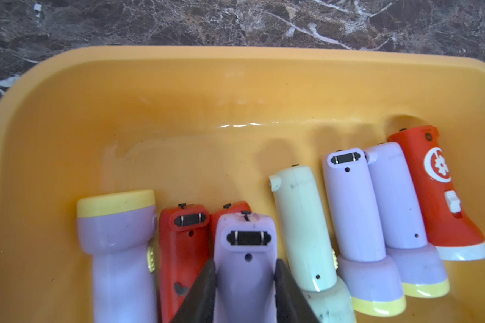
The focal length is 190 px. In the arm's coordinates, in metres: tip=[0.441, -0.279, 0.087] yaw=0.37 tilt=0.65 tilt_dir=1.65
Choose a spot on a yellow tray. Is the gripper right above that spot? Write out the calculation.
Yellow tray: at (183, 121)
Spot straight below the gripper: (245, 267)
Gap right in the image: about -0.041 m
Gap up in the image: about 0.092 m
Image right, in the arm's axes = (cos(yaw), sin(yaw)) = (cos(0.37), sin(0.37)) = (0.932, 0.362)
Image up, in the arm's axes = (-sin(yaw), cos(yaw)) = (-0.362, 0.932)
Move = gap right * image right + gap up * image up = -0.041 * (0.932, 0.362) + 0.092 * (-0.362, 0.932) = (-0.072, 0.071) m
New position = tip + move = (0.441, -0.279) + (-0.072, 0.071) = (0.369, -0.208) m
Length of the move = sqrt((-0.072)^2 + 0.071^2) = 0.101 m
Lined up (within 0.02 m)? 0.101 >= 0.02, so no
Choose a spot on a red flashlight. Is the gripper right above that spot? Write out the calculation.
Red flashlight: at (454, 235)
Spot straight below the gripper: (245, 267)
Gap right in the image: about 0.190 m
Gap up in the image: about 0.000 m
Image right, in the arm's axes = (cos(yaw), sin(yaw)) = (cos(0.37), sin(0.37)) = (0.932, 0.362)
Image up, in the arm's axes = (-sin(yaw), cos(yaw)) = (-0.362, 0.932)
Move = gap right * image right + gap up * image up = 0.190 * (0.932, 0.362) + 0.000 * (-0.362, 0.932) = (0.177, 0.069) m
New position = tip + move = (0.441, -0.279) + (0.177, 0.069) = (0.618, -0.210) m
Length of the move = sqrt(0.177^2 + 0.069^2) = 0.190 m
Lined up (within 0.02 m)? 0.190 >= 0.02, so no
